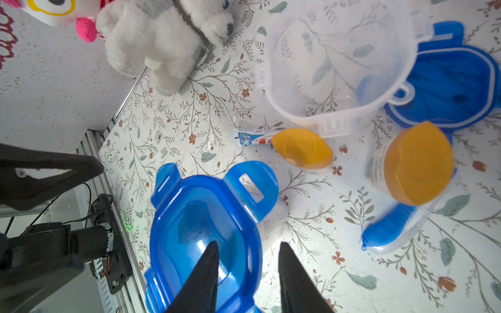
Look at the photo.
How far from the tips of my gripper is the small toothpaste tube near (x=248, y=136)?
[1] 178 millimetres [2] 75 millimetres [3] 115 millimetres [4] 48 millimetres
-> 1
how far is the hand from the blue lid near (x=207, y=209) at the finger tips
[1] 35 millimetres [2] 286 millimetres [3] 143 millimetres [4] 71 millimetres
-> 1
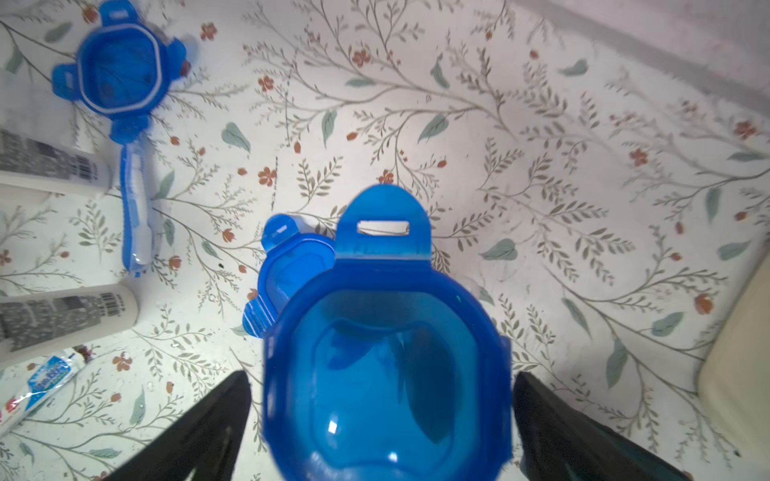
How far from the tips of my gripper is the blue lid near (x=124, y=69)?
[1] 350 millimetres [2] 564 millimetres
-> 1
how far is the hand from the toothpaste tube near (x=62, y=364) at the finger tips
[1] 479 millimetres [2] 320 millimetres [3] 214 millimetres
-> 2
